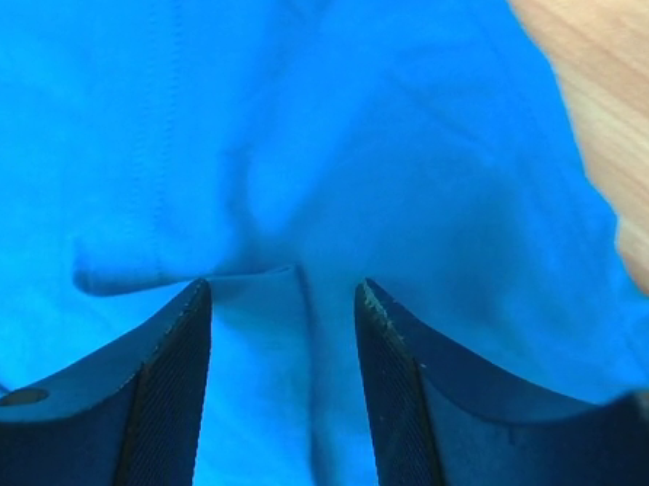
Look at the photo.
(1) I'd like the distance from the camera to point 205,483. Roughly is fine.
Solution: 18 centimetres
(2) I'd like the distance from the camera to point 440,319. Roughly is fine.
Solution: 16 centimetres
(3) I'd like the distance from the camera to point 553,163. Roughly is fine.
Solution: 14 centimetres
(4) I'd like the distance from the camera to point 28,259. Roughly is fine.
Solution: 16 centimetres
